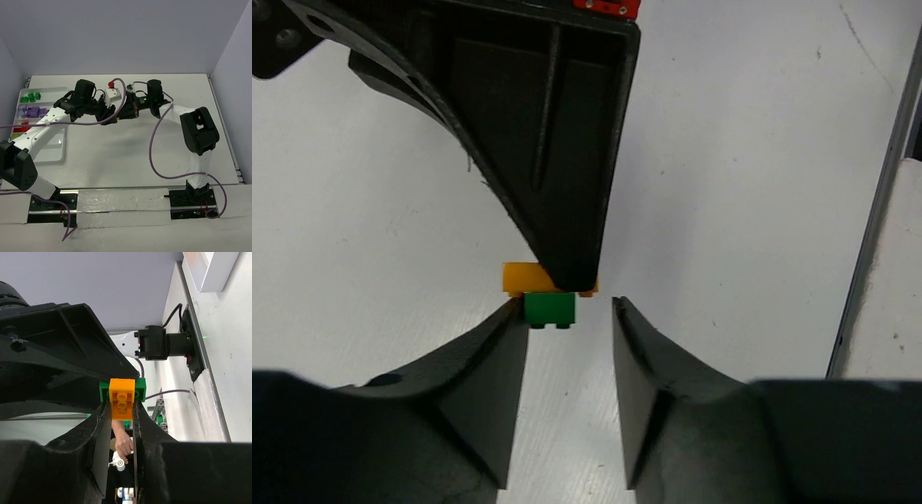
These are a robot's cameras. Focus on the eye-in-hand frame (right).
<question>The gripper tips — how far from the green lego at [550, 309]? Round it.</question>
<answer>roughly 1 cm</answer>
